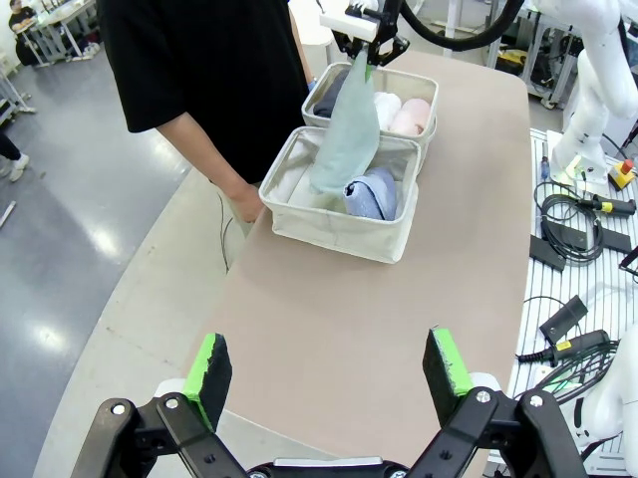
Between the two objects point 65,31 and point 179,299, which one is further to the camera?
point 65,31

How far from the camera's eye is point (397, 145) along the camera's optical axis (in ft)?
2.33

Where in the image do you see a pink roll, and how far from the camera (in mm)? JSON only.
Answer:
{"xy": [416, 116], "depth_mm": 801}

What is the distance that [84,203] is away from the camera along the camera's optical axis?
82.80 inches

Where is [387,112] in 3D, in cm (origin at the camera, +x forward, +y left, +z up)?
(82.0, -16.4, 31.4)

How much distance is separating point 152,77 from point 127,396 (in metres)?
1.50

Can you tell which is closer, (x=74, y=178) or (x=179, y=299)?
(x=179, y=299)

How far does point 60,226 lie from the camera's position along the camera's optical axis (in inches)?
79.96

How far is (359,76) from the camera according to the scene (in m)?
0.54

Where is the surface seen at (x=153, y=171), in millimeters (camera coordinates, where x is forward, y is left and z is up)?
(2162, 1083, 464)

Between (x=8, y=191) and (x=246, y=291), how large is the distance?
10.198ft

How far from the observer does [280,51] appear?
0.71 metres

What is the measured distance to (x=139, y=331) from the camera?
161.3cm

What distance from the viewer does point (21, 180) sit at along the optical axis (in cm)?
236.2

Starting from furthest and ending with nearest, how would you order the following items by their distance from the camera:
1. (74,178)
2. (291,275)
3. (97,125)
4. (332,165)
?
1. (97,125)
2. (74,178)
3. (291,275)
4. (332,165)

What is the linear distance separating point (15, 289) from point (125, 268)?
3.296 feet

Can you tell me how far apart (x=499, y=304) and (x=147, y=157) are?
7.644 ft

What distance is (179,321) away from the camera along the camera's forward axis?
1.62 m
